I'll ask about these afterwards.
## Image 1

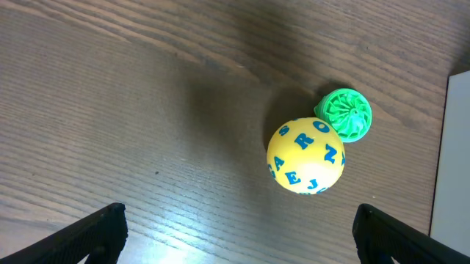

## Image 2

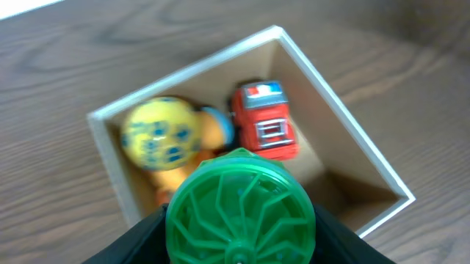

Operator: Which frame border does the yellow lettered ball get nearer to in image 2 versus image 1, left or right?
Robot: Left.
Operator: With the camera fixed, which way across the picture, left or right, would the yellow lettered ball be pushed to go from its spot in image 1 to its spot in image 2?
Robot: Left.
